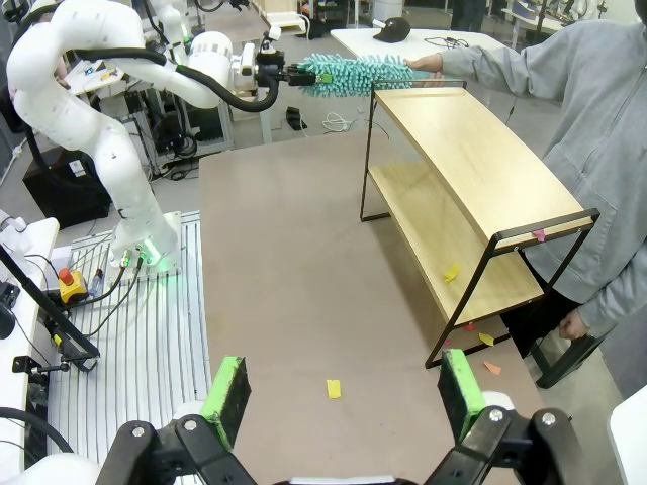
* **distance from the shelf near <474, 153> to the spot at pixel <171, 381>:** 30.9 inches.
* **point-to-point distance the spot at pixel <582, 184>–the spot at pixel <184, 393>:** 38.2 inches.
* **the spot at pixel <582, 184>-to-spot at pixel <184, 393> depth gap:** 6.0 inches.
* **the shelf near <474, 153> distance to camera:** 19.9 inches.
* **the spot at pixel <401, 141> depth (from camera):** 44.7 inches.
